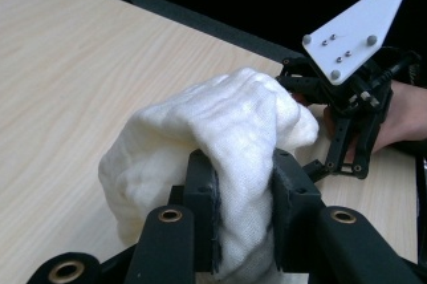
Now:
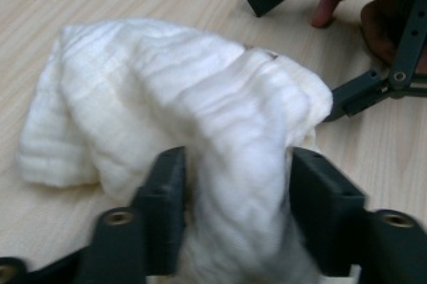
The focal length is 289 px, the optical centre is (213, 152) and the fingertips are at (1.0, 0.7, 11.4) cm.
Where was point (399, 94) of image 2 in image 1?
[335, 174]
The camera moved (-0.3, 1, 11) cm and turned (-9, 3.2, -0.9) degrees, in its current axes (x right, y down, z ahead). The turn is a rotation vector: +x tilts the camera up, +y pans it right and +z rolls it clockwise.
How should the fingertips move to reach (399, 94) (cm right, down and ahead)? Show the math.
In image 1: (335, 174)
Lens distortion: small
With the camera's turn undone = (335, 174) rotated by (9, -3.2, 0.9) degrees = (316, 130)
Disparity in x = 316 - 399 = -83 px
Pixels from centre = 316 - 213 = 103 px
Depth = (focal length * move right - pixels from centre * move ahead) / disparity = (289 * (-0.3) - 103 * 11) / (-83) = (-86.7 - 1133) / (-83) = -1219.7 / (-83) = 14.7 cm
Right of the camera = (x - centre x) * depth / focal length = (399 - 213) * 14.7 / 289 = 9.5 cm
Down from the camera = (y - centre y) * depth / focal length = (94 - 152) * 14.7 / 289 = -3.0 cm
Offset = (right, down, depth) - fingertips = (9.5, -3.0, 14.7) - (1.0, 0.7, 11.4) = (8.5, -3.7, 3.3) cm
Would the fingertips close on that exact spot? no
